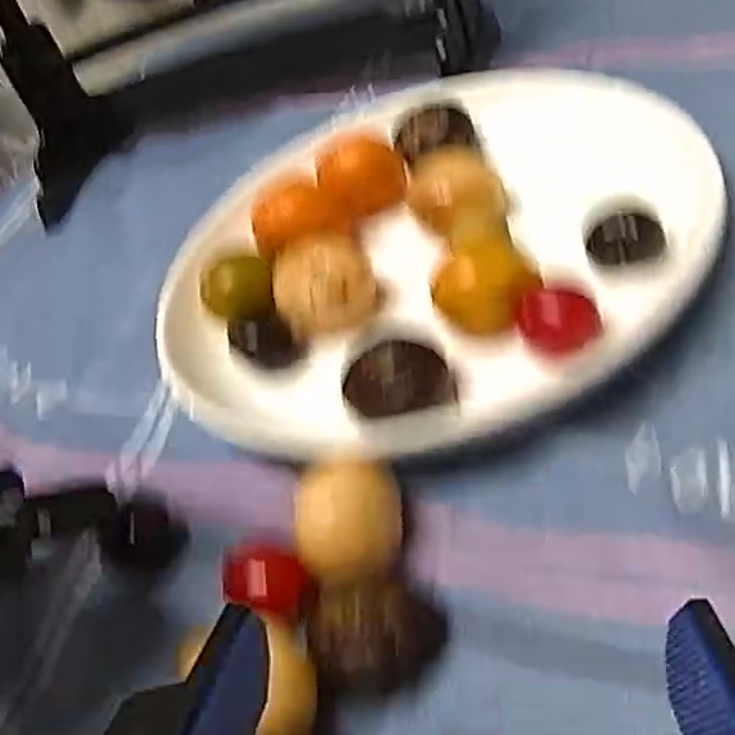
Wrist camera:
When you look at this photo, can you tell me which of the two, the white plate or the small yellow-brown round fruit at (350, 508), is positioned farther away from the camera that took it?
the white plate
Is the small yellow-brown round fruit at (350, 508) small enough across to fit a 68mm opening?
yes
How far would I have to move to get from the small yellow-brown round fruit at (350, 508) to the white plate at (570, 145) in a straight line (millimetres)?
approx. 225mm
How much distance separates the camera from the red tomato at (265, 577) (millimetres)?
approx. 245mm
